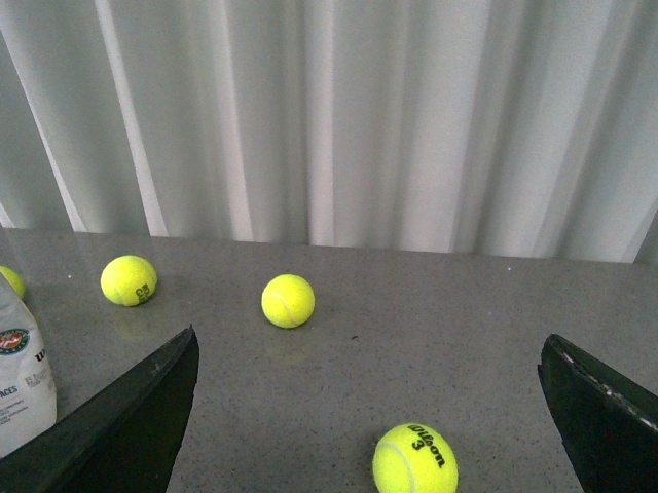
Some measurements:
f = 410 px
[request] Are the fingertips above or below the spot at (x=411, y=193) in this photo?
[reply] Below.
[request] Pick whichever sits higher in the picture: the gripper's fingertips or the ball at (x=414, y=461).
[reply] The gripper's fingertips.
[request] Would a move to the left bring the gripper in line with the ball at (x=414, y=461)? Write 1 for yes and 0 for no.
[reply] 0
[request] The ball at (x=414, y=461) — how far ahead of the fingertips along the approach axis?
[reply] ~106 mm.
